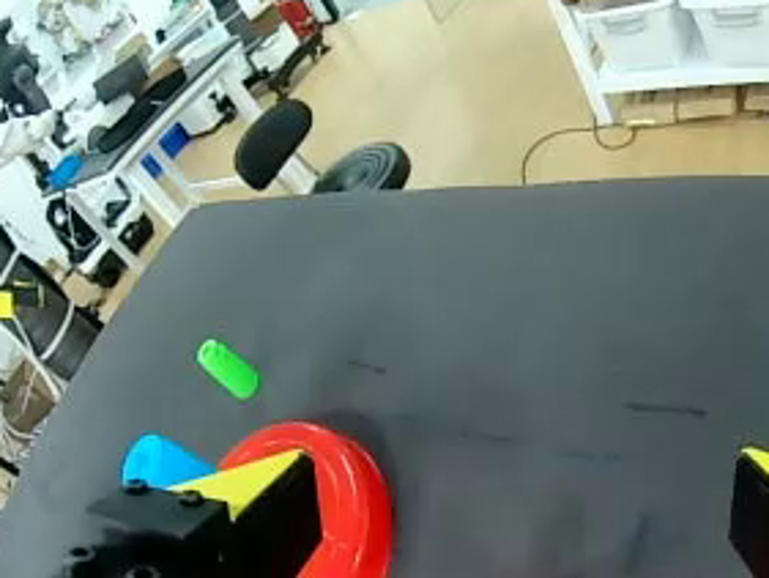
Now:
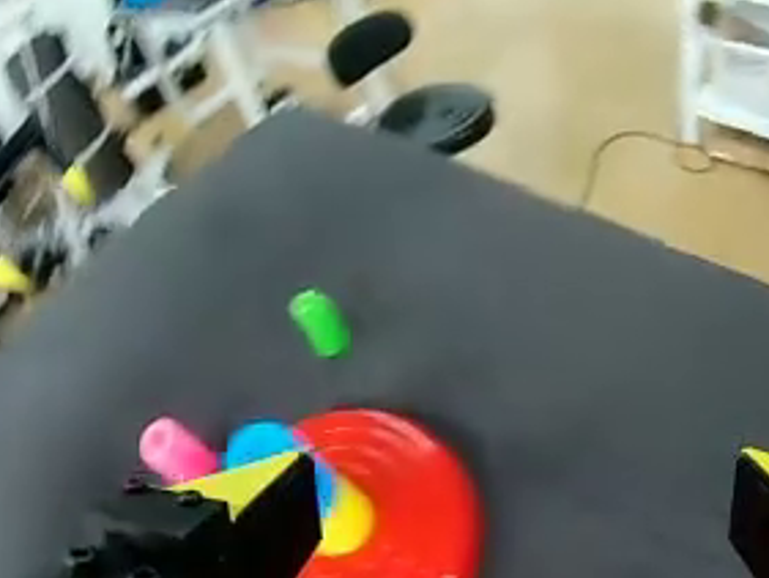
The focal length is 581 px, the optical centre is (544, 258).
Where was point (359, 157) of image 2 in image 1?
[254, 224]
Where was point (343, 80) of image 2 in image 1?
[261, 180]
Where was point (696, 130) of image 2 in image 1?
[607, 108]
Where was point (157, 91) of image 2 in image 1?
[113, 259]
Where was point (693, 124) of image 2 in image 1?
[603, 104]
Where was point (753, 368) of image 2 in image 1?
[625, 260]
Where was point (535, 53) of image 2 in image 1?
[442, 96]
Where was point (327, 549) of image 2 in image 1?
hidden
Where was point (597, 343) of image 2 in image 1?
[470, 295]
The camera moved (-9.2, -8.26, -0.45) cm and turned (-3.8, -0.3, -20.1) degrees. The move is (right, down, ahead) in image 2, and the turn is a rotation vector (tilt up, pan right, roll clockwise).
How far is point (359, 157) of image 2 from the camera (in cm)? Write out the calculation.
Same point in image 1: (254, 224)
Lens distortion: too large to triangulate
Depth by eye ≈ 63.4 cm
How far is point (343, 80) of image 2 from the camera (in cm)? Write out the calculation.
Same point in image 1: (261, 180)
Lens distortion: too large to triangulate
Depth by eye ≈ 131.3 cm
